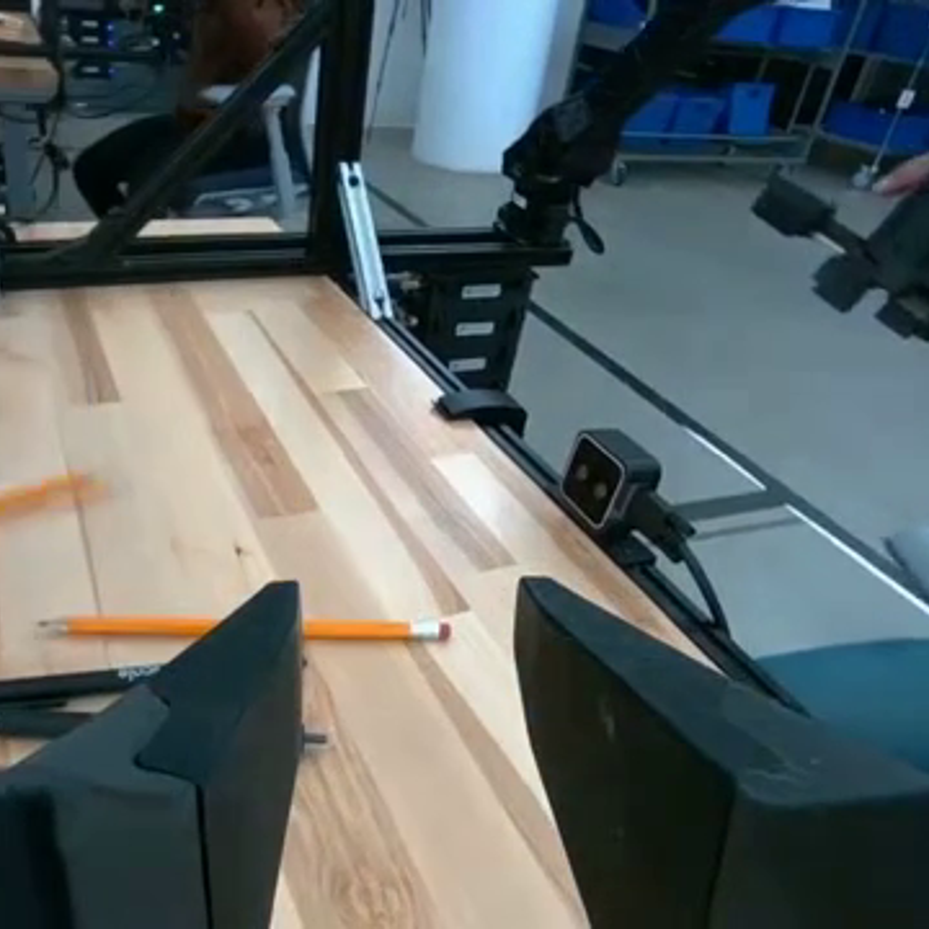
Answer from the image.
### Does the left half of the photo contain more or less of the orange pencil at [29, 494] than the right half?
more

### For the orange pencil at [29, 494] to come early in a sideways sweep across the picture, which side should the sweep start on, right or left?
left

### Suppose the black pen at [52, 687] gets flicked horizontally so it leaves the picture as soon as possible. Does it go left or right?
left

